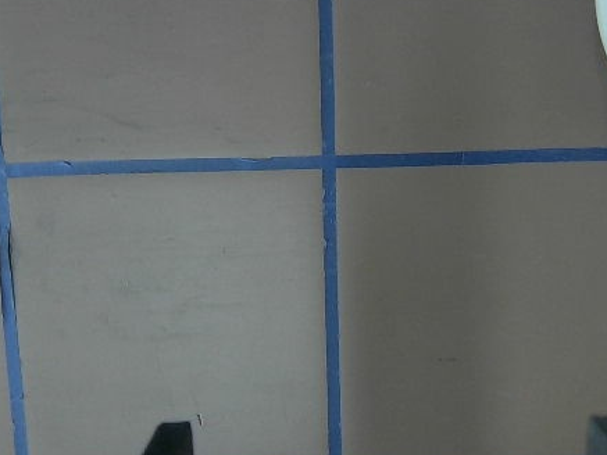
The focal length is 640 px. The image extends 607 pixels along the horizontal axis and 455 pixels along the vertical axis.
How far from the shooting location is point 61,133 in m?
0.47

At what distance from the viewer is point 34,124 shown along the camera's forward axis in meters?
0.47

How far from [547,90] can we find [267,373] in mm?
293

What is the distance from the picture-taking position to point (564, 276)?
46.8 cm

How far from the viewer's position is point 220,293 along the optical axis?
18.98 inches

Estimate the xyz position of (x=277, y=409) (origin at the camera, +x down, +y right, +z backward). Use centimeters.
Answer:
(13.8, -2.0, -49.4)

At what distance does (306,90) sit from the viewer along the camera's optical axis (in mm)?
456

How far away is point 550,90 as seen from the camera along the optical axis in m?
0.45

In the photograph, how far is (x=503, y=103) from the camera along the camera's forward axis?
0.45 meters

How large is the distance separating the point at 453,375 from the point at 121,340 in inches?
9.84

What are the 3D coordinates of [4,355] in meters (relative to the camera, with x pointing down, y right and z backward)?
(0.096, -0.223, -0.497)

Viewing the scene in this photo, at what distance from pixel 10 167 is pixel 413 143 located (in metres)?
0.29

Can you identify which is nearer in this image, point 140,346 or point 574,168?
point 574,168

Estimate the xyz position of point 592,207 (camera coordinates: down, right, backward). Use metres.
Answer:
(-0.015, 0.211, -0.460)

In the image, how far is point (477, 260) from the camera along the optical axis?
1.540 ft

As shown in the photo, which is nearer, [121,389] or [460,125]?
[460,125]

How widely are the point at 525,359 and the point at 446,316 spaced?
6.9 centimetres

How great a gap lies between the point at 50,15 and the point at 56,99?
0.06 metres

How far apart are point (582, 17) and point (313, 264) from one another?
26.1 cm

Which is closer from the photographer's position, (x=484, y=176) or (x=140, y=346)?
(x=484, y=176)

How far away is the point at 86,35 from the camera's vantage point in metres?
0.46
